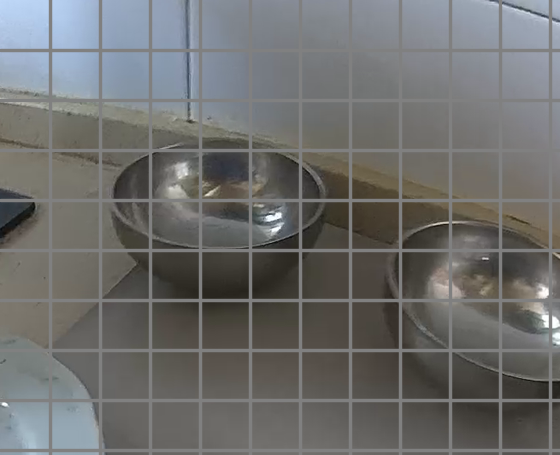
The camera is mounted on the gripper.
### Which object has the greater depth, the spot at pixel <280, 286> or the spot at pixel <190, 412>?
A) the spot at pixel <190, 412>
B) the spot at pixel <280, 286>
B) the spot at pixel <280, 286>

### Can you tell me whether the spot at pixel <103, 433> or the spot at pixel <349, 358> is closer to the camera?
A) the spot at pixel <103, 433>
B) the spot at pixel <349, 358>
A) the spot at pixel <103, 433>

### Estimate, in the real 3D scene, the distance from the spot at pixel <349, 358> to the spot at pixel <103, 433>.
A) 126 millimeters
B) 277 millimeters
A) 126 millimeters

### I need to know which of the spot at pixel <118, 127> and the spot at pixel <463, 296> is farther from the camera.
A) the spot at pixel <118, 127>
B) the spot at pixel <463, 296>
A) the spot at pixel <118, 127>

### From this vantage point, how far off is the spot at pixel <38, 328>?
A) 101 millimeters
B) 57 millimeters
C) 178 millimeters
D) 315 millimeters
D) 315 millimeters

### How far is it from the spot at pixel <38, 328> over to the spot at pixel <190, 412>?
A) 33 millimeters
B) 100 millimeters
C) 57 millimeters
B) 100 millimeters

